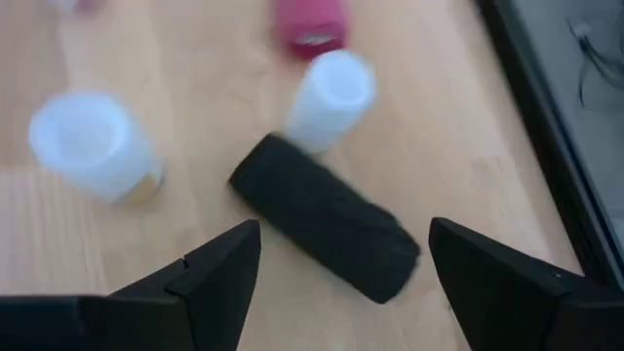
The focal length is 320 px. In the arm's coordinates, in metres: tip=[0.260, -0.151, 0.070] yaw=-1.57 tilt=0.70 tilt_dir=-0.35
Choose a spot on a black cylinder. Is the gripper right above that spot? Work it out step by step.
Black cylinder: pixel (327, 223)
Spot straight below the gripper: (304, 245)
Offset right in the picture ≈ 0.010 m
Offset up in the picture ≈ 0.010 m
Picture right, in the arm's axes = (cos(yaw), sin(yaw)) = (cos(-1.57), sin(-1.57)) = (0.001, -1.000)
Picture up, in the arm's axes = (-sin(yaw), cos(yaw)) = (1.000, 0.001)
Move = offset right · picture right + offset up · picture up = 0.010 · (0.001, -1.000) + 0.010 · (1.000, 0.001) = (0.010, -0.010) m
Goal = tip + move = (0.260, -0.151) + (0.010, -0.010) = (0.270, -0.161) m
Length of the move = √(0.010² + (-0.010)²) = 0.014 m
Lined up (within 0.02 m)? 0.014 < 0.02, so yes
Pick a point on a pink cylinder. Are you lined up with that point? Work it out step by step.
Pink cylinder: pixel (312, 23)
Spot straight below the gripper: (304, 245)
Offset right in the picture ≈ -0.002 m
Offset up in the picture ≈ 0.117 m
Picture right, in the arm's axes = (cos(yaw), sin(yaw)) = (cos(-1.57), sin(-1.57)) = (0.001, -1.000)
Picture up, in the arm's axes = (-sin(yaw), cos(yaw)) = (1.000, 0.001)
Move = offset right · picture right + offset up · picture up = -0.002 · (0.001, -1.000) + 0.117 · (1.000, 0.001) = (0.117, 0.002) m
Goal = tip + move = (0.260, -0.151) + (0.117, 0.002) = (0.377, -0.149) m
Length of the move = √(0.117² + 0.002²) = 0.117 m
Lined up (within 0.02 m)? 0.117 ≥ 0.02, so no
